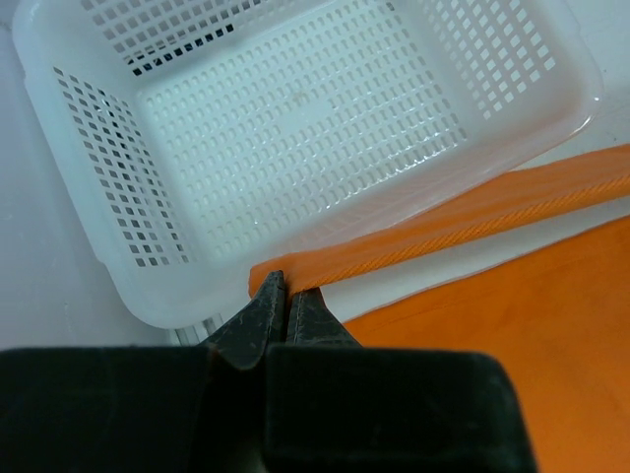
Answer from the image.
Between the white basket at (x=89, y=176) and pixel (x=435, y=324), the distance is 0.288 metres.
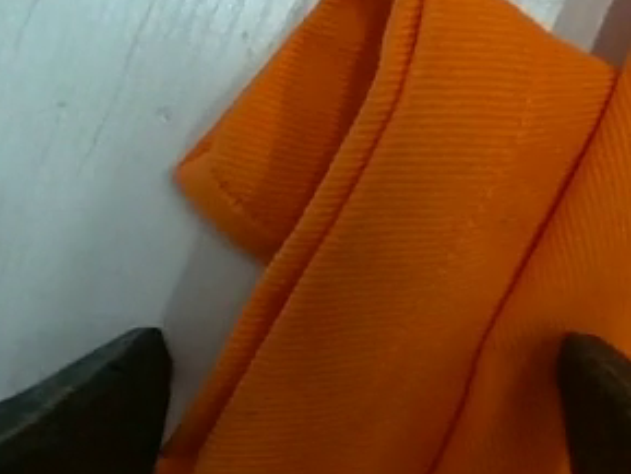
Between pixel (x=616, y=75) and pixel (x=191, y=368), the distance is 0.089 metres.
